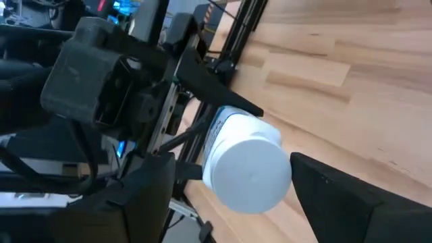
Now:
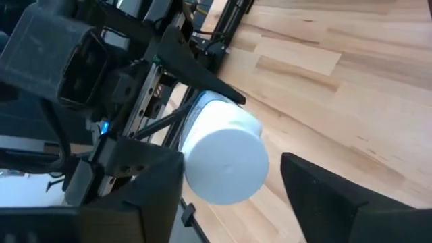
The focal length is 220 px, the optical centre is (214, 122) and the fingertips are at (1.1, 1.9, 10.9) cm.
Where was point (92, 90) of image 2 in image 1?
[118, 112]
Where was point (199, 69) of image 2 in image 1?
[217, 86]
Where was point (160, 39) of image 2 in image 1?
[178, 60]
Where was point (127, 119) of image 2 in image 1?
[151, 136]
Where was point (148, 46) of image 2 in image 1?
[166, 68]
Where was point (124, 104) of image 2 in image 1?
[147, 123]
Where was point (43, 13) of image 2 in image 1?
[79, 46]
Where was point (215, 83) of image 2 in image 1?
[234, 98]
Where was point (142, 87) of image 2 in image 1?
[163, 106]
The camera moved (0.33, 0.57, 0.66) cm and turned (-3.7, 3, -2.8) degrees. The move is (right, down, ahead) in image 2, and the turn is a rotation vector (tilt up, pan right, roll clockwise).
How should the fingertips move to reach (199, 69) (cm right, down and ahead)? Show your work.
In image 1: (217, 86)
Lens distortion: small
Without the rotation = (217, 86) rotated by (3.7, -3, 2.8) degrees = (208, 71)
Shift in x = 208 − 199 = 9 px, too small to triangulate
Depth by eye ≈ 16.8 cm
Right of the camera = (x − centre x) × depth / focal length = (199 − 214) × 16.8 / 220 = -1.1 cm
Down from the camera = (y − centre y) × depth / focal length = (69 − 122) × 16.8 / 220 = -4.0 cm
Offset = (right, down, depth) − fingertips = (-1.1, -4.0, 16.8) − (1.1, 1.9, 10.9) = (-2.2, -5.9, 5.9) cm
Would the fingertips close on that exact spot? no
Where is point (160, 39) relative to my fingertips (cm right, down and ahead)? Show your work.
In image 1: (178, 60)
Lens distortion: small
Without the rotation = (178, 60) rotated by (3.7, -3, 2.8) degrees = (169, 42)
Shift in x = 169 − 160 = 9 px, too small to triangulate
Depth by eye ≈ 18.5 cm
Right of the camera = (x − centre x) × depth / focal length = (160 − 214) × 18.5 / 220 = -4.5 cm
Down from the camera = (y − centre y) × depth / focal length = (39 − 122) × 18.5 / 220 = -7.0 cm
Offset = (right, down, depth) − fingertips = (-4.5, -7.0, 18.5) − (1.1, 1.9, 10.9) = (-5.6, -8.9, 7.6) cm
Would the fingertips close on that exact spot? no
